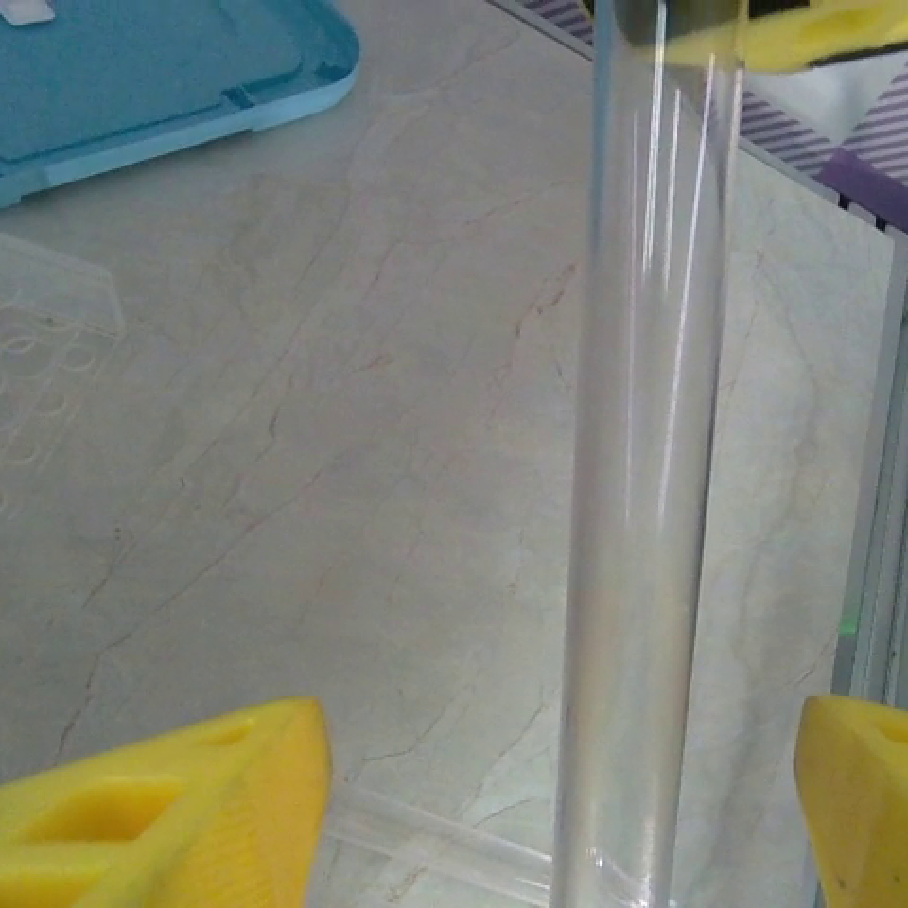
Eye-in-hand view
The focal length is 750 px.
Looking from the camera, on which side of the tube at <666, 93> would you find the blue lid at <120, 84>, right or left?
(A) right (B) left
B

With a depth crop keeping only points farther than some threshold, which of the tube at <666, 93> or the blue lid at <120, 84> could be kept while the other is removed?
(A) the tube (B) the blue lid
B

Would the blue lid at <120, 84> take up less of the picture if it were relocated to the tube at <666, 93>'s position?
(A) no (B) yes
A

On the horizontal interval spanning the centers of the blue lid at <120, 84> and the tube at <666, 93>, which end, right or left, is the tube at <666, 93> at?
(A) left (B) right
B

